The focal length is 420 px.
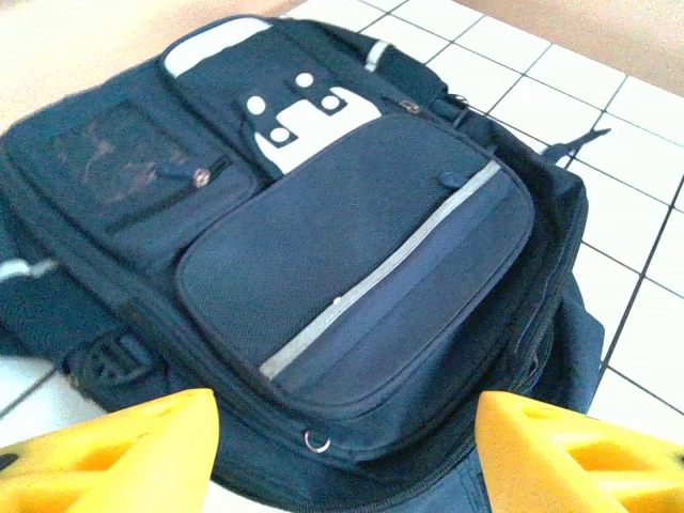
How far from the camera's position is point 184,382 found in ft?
0.78

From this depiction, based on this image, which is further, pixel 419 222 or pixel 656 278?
pixel 656 278

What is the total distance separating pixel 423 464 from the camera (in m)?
0.21

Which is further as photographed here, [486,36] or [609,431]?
[486,36]

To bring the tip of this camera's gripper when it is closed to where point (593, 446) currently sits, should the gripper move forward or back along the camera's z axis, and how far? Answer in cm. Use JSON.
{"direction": "back", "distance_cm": 2.1}

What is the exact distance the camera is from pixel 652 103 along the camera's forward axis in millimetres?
492

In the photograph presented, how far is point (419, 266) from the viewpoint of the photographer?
0.883 feet

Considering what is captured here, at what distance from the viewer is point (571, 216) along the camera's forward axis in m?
0.28

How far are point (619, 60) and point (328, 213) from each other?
0.51 meters

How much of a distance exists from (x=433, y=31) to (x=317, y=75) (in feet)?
0.83

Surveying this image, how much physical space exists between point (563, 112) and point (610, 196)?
4.85 inches

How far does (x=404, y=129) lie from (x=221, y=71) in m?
0.17

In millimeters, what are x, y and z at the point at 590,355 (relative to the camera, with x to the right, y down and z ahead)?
(151, 58, 253)

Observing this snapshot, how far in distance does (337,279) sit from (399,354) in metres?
0.06

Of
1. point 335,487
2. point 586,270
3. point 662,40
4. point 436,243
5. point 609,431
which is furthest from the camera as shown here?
point 662,40

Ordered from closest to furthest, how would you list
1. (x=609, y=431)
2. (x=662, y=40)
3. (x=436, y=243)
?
(x=609, y=431)
(x=436, y=243)
(x=662, y=40)

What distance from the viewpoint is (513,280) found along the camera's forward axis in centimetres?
27.6

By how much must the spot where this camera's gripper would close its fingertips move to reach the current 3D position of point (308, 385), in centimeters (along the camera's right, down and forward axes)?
(-1.8, 3.4, 13.4)

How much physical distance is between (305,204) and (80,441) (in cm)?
24.1

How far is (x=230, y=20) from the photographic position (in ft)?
1.33

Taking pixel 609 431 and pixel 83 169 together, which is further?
pixel 83 169

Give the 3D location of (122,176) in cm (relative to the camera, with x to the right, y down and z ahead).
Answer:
(-15.7, -5.9, 30.3)

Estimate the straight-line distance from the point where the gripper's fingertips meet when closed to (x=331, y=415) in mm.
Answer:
133

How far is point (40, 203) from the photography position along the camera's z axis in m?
0.29

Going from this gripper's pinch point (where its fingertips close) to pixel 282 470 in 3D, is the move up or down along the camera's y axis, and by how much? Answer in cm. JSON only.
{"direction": "down", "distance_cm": 7.5}

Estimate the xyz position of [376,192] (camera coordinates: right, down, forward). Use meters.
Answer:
(0.027, -0.048, 0.309)

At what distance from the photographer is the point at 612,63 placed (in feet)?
1.84
